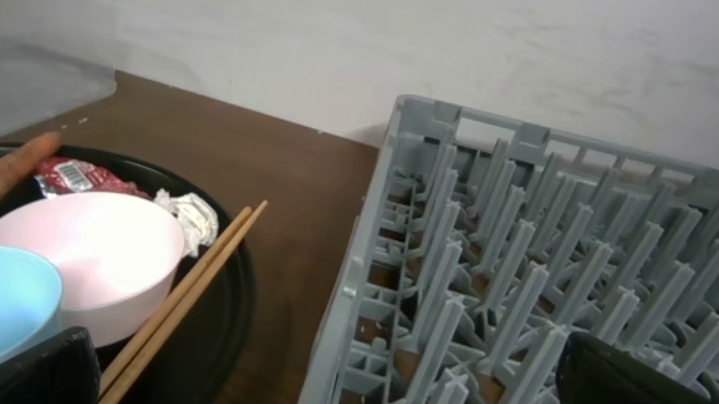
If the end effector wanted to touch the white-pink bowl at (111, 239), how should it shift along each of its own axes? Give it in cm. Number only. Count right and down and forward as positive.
-15.8, +11.7, +23.0
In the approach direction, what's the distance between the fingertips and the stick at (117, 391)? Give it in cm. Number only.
11.4
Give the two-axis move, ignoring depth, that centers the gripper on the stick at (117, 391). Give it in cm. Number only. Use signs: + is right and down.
-11.1, +14.1
